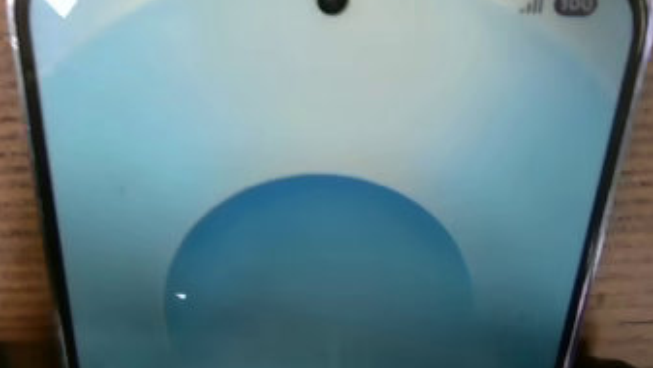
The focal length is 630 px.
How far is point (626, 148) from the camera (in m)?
0.09
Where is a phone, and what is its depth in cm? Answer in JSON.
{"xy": [330, 113], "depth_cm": 8.0}
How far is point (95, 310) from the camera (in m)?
0.09
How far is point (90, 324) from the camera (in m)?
0.09
